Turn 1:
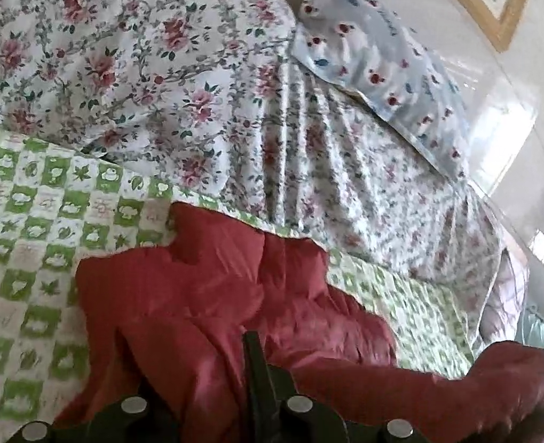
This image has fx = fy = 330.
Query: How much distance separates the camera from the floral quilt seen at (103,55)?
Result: 13.9 inches
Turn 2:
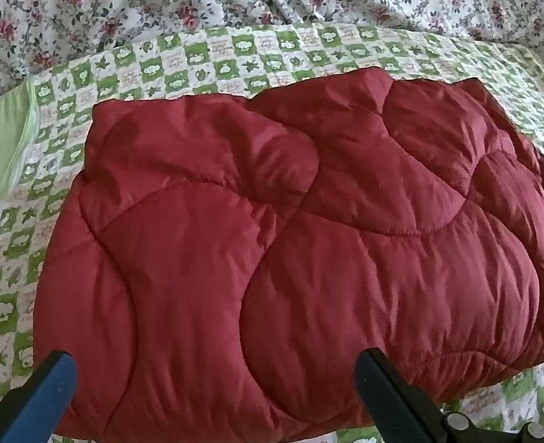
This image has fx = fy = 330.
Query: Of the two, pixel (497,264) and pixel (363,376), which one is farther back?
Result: pixel (497,264)
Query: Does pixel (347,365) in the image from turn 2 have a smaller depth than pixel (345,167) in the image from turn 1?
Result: yes
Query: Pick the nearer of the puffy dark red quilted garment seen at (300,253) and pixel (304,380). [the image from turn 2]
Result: pixel (304,380)
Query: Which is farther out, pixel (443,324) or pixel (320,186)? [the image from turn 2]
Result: pixel (320,186)
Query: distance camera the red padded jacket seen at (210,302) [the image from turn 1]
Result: 12.5 inches
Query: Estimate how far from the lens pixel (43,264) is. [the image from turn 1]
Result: 12.6 inches
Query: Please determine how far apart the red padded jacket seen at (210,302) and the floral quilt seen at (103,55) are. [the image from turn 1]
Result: 13.5 inches
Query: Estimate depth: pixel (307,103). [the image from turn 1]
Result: 20.2 inches
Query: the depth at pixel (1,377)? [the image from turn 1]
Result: 7.7 inches
